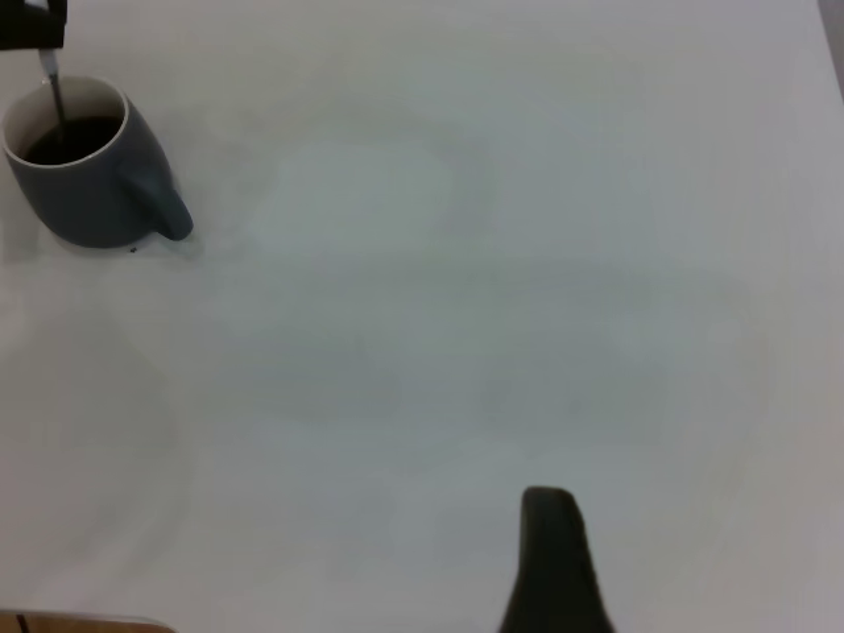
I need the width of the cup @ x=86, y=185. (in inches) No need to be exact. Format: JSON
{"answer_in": 4}
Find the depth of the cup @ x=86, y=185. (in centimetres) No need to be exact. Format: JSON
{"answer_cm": 52}
